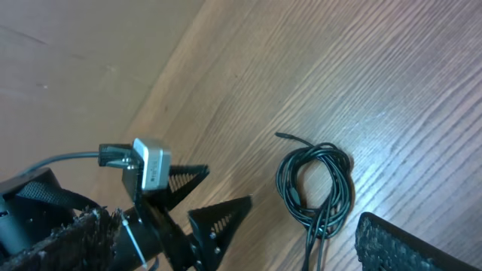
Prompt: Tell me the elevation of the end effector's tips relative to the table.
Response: 27.5 cm.

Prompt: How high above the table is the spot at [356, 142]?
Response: 0.0 cm.

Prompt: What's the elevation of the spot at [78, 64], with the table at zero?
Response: 18.0 cm.

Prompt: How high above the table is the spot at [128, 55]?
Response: 9.2 cm.

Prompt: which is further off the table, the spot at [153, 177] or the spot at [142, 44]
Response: The spot at [153, 177].

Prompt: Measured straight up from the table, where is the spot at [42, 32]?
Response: 25.8 cm.

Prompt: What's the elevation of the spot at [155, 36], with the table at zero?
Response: 5.8 cm.

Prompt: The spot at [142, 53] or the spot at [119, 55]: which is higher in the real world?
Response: The spot at [119, 55].

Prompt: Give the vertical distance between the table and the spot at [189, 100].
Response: 0.0 cm.

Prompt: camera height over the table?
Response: 35.4 cm.

